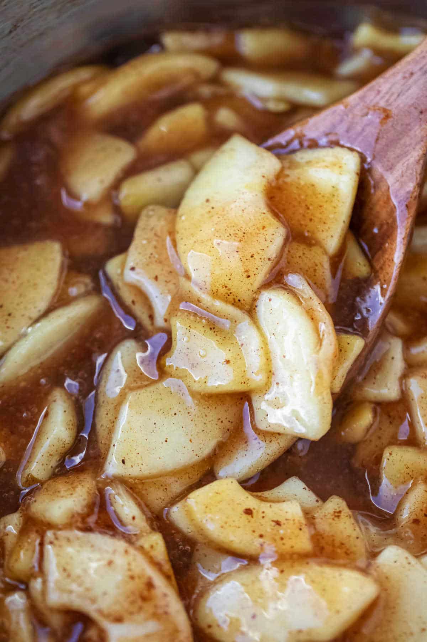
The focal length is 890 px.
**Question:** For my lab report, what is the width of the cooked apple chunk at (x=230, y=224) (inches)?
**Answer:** 1.0 in.

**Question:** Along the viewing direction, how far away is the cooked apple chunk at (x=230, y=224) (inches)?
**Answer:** 8.0 in.

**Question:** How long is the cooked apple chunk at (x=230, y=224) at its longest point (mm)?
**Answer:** 38 mm.

